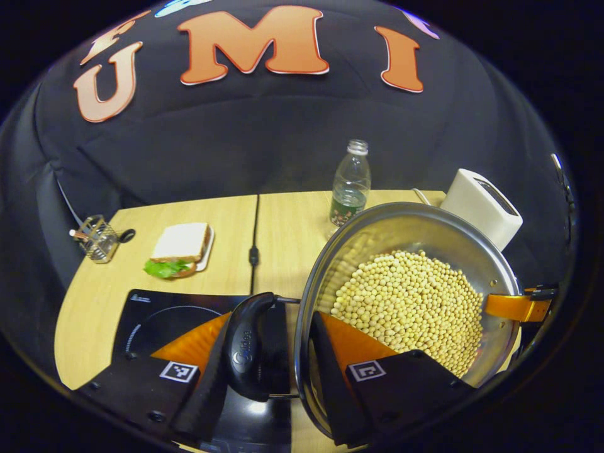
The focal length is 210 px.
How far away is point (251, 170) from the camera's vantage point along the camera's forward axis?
1.674ft

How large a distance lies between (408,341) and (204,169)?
0.59 meters

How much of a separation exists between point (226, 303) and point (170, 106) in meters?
0.51

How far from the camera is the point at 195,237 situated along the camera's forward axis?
349mm

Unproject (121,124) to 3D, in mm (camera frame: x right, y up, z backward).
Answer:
(-472, 330, -308)

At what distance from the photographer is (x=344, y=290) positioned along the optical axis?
20.5 centimetres

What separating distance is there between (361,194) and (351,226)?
0.533 ft

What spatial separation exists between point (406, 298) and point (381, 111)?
0.47 meters

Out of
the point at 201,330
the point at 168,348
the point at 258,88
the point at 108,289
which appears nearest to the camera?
the point at 168,348

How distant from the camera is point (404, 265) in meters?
0.23

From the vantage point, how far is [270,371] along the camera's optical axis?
170 mm

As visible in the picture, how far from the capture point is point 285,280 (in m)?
0.33

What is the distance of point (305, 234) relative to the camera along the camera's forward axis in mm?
431

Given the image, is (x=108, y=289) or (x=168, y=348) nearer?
(x=168, y=348)

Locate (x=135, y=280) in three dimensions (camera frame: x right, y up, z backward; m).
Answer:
(-0.322, -0.122, -0.281)

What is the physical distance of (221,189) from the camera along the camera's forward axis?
1.772 ft

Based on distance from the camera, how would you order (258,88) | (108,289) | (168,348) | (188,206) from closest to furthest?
(168,348)
(108,289)
(258,88)
(188,206)

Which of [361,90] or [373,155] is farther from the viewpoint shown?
[373,155]

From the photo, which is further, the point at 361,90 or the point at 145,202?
the point at 145,202

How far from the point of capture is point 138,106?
0.949 feet

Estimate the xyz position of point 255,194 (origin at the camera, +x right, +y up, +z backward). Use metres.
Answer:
(-0.135, 0.108, -0.566)

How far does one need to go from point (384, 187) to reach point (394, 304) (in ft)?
1.64

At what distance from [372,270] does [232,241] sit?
0.29 meters
